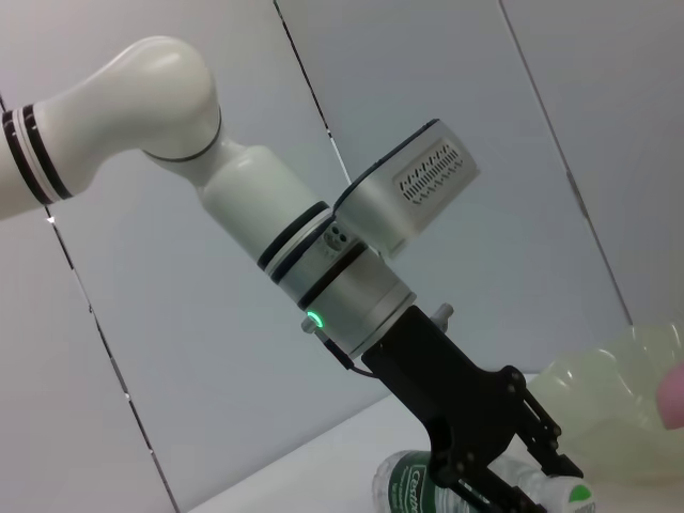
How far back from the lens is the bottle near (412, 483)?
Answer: 472 mm
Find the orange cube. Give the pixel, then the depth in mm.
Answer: orange cube not visible
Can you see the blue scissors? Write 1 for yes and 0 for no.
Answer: 0
